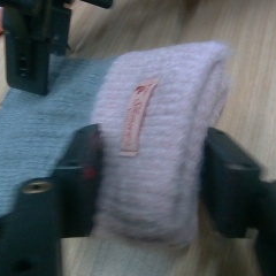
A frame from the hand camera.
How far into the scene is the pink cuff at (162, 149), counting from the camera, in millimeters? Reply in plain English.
The pink cuff at (162, 149) is at a depth of 87 millimeters.
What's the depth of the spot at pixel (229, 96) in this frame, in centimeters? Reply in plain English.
The camera is separated from the spot at pixel (229, 96) by 12.3 centimeters.
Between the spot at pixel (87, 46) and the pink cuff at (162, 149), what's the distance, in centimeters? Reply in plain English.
A string stretched from the spot at pixel (87, 46) to the pink cuff at (162, 149) would measure 14.1 centimeters.
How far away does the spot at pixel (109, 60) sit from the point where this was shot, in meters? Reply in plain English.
From the lens, the spot at pixel (109, 60) is about 0.170 meters away.
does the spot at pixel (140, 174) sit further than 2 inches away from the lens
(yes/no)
yes
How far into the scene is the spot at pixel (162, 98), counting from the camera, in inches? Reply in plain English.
From the viewpoint of this photo, the spot at pixel (162, 98) is 3.8 inches away.
